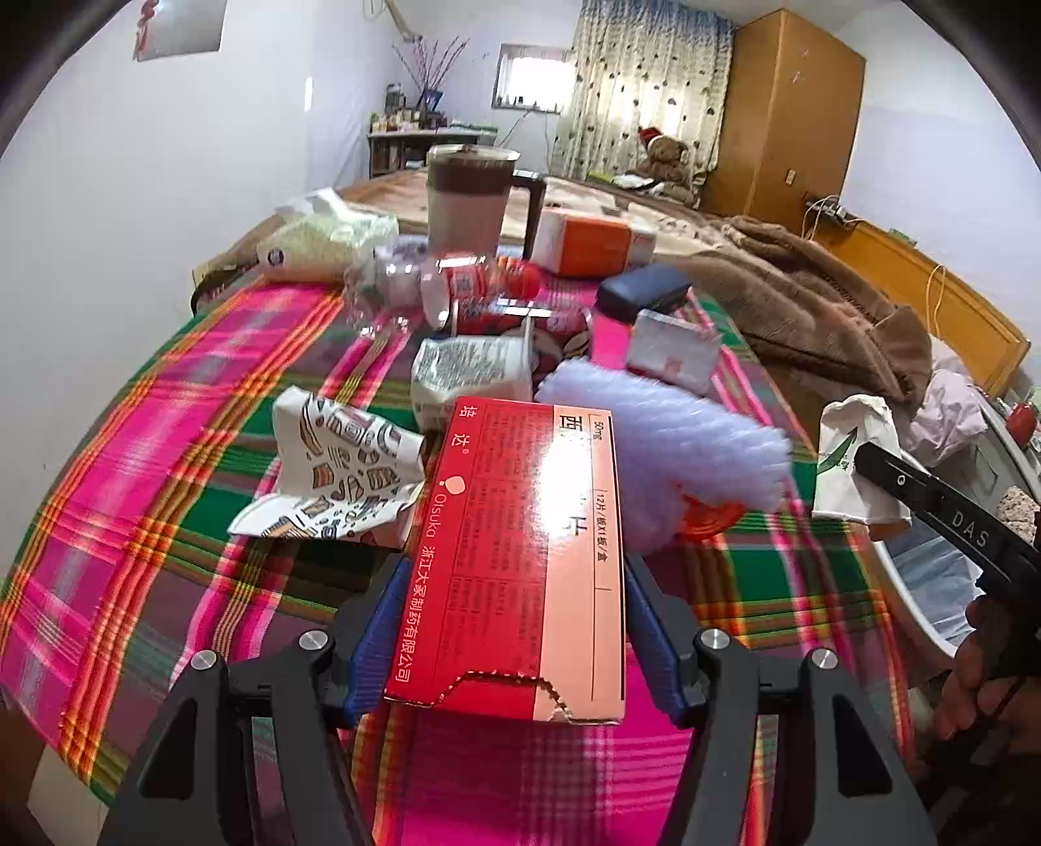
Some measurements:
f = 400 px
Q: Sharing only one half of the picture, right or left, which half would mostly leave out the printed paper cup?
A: right
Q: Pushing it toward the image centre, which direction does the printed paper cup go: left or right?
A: right
